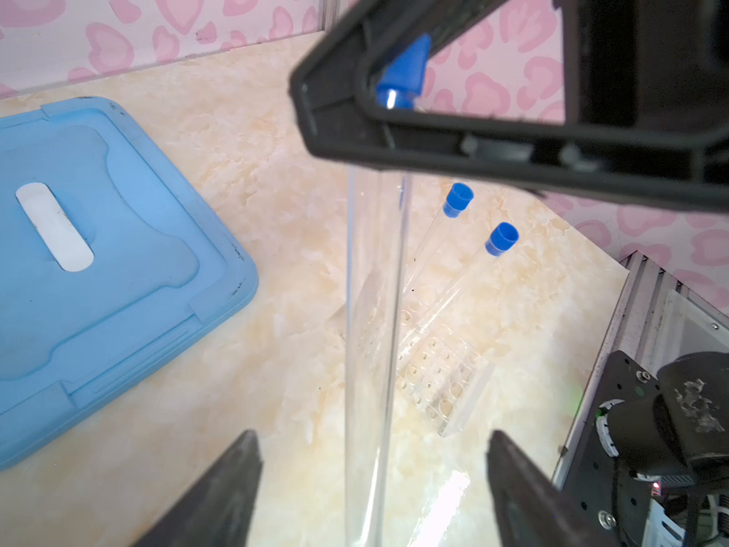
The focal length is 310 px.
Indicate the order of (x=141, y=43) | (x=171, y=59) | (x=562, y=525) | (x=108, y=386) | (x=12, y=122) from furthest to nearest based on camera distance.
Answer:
(x=171, y=59) → (x=141, y=43) → (x=12, y=122) → (x=108, y=386) → (x=562, y=525)

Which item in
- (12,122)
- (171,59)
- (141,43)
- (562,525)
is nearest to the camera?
(562,525)

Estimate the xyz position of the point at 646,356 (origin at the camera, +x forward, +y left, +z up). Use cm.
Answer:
(38.4, -36.2, -10.0)

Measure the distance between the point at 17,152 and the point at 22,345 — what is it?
8.33 inches

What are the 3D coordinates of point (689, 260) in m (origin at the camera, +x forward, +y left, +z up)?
(0.454, -0.497, 0.019)

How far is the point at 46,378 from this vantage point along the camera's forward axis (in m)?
0.23

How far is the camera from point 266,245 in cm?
34.9

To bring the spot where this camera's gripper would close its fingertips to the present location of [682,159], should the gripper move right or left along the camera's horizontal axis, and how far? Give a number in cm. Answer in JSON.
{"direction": "right", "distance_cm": 4.3}

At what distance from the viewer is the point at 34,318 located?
0.25m

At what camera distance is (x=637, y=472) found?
0.941ft

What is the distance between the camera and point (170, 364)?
0.884 ft

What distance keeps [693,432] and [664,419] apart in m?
0.05

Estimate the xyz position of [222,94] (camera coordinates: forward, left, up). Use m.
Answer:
(0.462, 0.212, 0.251)

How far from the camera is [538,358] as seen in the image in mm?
351

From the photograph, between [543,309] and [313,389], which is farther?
[543,309]

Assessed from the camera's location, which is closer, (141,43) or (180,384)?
(180,384)

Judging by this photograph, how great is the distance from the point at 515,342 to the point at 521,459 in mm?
313

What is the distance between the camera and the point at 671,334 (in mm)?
411

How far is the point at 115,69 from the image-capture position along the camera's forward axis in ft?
1.51

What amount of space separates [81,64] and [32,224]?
282 mm

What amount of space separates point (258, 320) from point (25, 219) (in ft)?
0.75

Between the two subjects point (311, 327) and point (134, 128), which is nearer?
point (311, 327)

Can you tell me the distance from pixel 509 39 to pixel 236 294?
1.758 feet

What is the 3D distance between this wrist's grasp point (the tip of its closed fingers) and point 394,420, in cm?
20.7

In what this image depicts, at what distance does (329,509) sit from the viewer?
0.794 ft

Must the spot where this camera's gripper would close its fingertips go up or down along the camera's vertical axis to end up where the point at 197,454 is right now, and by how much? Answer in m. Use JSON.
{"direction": "down", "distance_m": 0.081}

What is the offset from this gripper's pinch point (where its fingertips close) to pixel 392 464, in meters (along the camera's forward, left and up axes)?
(0.172, -0.023, -0.104)
